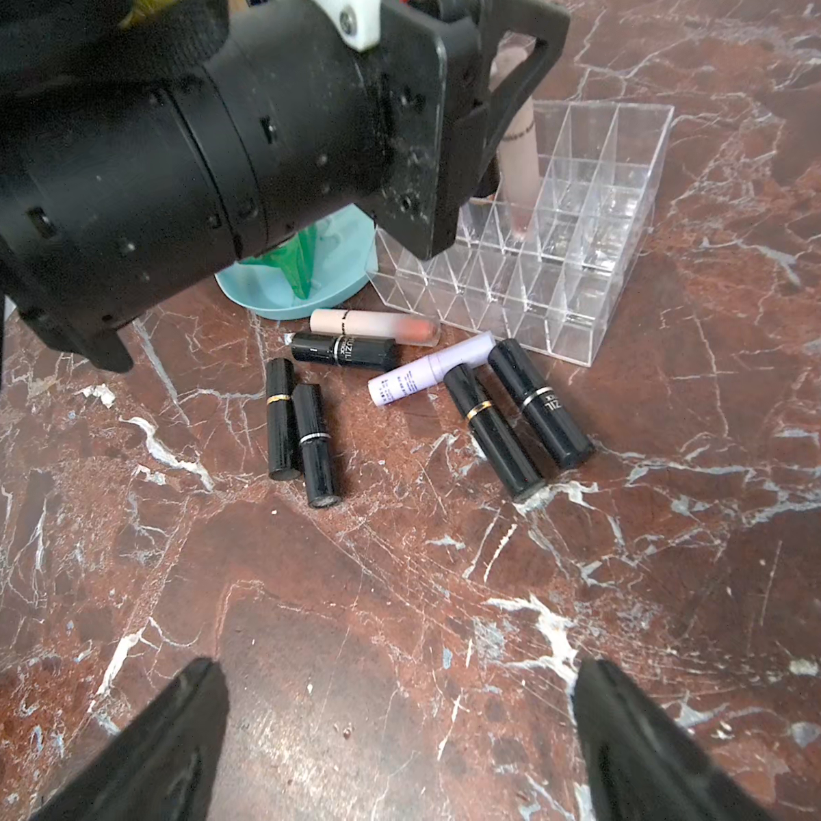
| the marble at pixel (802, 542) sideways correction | 7 inches right. |
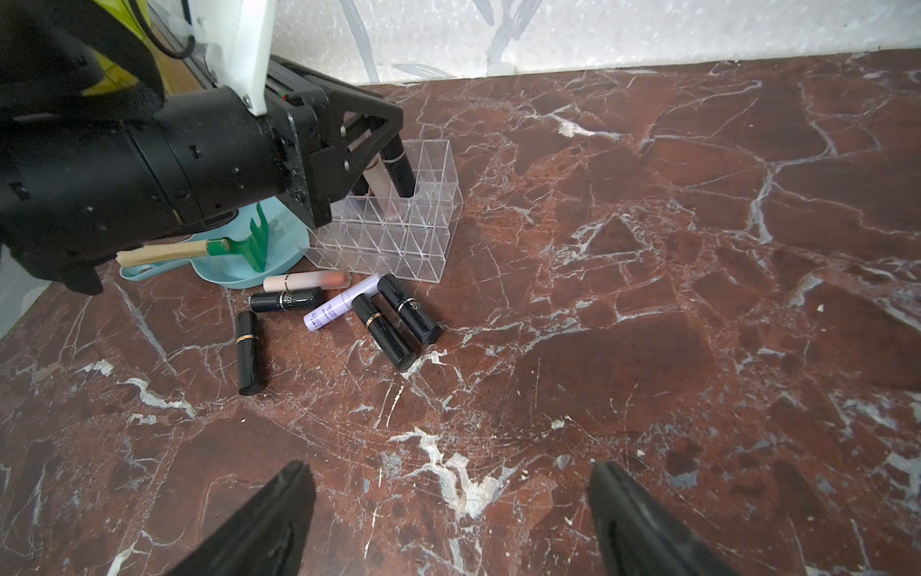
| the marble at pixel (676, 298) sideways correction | 7 inches right. |
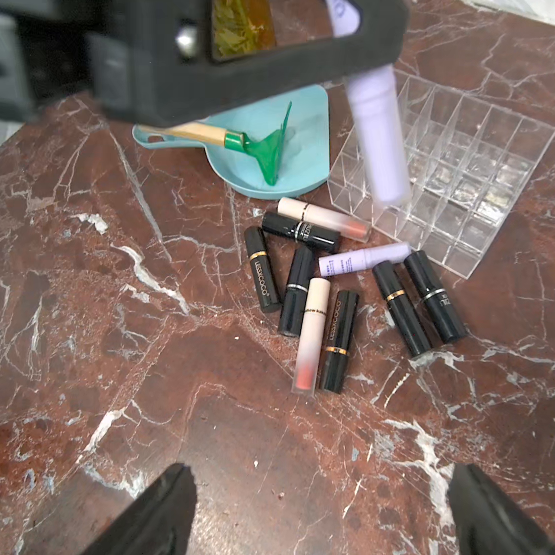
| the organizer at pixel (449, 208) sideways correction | 5 inches right. |
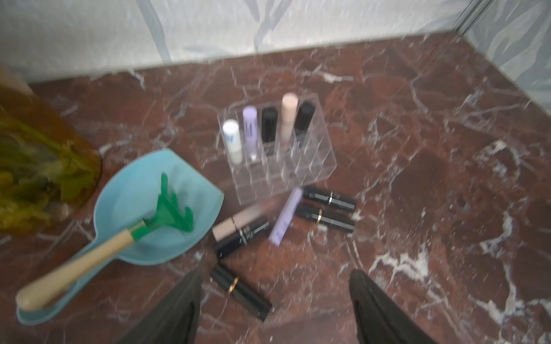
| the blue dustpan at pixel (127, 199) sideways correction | 8 inches left. |
